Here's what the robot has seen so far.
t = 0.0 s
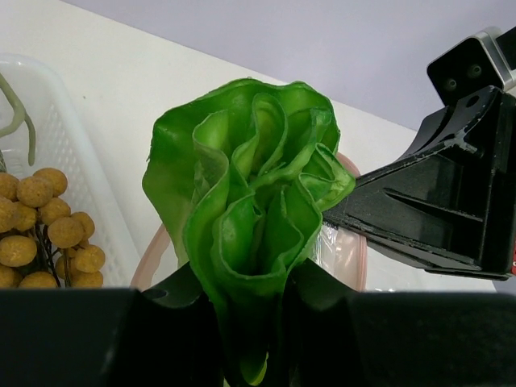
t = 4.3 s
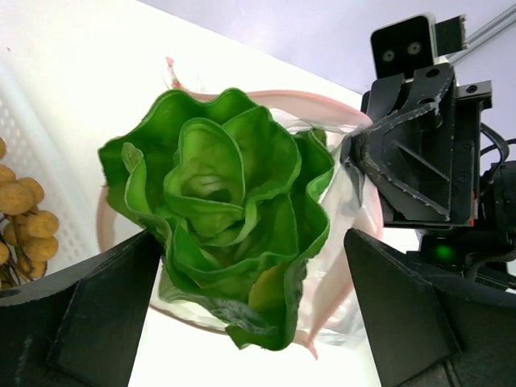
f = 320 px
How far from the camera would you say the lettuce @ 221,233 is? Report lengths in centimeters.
12.3 centimeters.
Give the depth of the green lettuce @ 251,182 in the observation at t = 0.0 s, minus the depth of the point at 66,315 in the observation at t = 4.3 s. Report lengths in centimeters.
2.6 centimeters.
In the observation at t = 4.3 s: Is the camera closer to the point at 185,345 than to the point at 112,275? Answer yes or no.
No.
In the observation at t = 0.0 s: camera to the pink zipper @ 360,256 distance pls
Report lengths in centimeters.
15.5 centimeters.
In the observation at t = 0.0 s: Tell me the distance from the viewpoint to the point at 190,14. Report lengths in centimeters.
52.2 centimeters.
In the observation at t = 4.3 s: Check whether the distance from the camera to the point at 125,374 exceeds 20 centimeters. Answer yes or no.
No.
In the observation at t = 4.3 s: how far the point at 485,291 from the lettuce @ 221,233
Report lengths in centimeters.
8.5 centimeters.
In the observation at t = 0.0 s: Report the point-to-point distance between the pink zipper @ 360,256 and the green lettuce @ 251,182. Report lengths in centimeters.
8.2 centimeters.
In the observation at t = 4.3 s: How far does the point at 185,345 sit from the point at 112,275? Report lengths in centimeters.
31.0 centimeters.
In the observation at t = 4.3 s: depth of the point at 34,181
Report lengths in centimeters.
26.0 centimeters.
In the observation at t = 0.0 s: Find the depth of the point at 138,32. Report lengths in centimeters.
53.1 centimeters.
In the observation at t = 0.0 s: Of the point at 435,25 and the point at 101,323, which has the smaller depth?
The point at 101,323.
